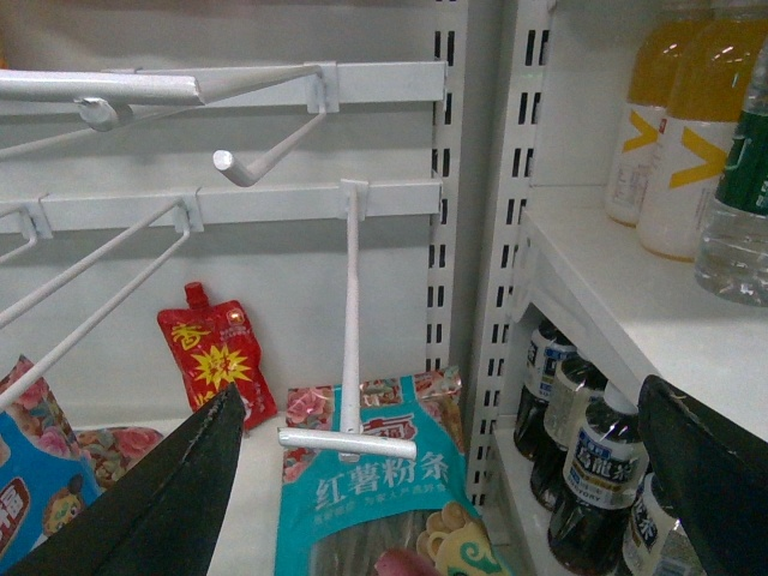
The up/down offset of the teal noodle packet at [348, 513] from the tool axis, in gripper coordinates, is 29.5 centimetres down.
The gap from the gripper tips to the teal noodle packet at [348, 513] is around 35.3 centimetres.
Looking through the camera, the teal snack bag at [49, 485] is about 32.1 centimetres away.
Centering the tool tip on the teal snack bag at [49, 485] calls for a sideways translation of 23.8 centimetres left.
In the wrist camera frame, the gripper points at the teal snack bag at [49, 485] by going down.
